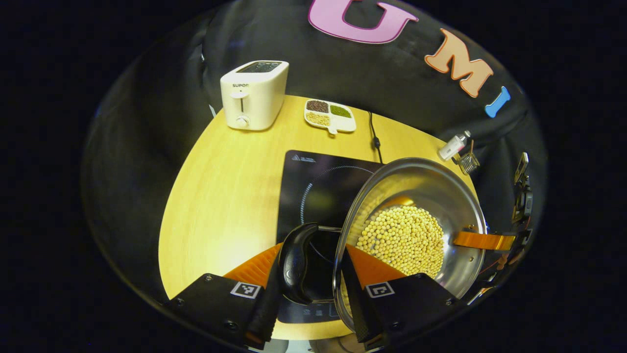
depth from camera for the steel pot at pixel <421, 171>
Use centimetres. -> The camera is 17.5 centimetres from the steel pot at pixel <421, 171>.
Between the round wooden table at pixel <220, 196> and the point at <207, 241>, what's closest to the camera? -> The point at <207, 241> is in front.
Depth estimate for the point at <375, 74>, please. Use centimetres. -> 35.4 centimetres or so.
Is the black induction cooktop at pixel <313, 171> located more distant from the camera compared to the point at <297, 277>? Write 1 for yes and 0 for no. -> 1
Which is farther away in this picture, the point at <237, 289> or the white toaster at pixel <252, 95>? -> The white toaster at pixel <252, 95> is further away.
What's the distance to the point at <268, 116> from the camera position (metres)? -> Its depth is about 0.321 metres.
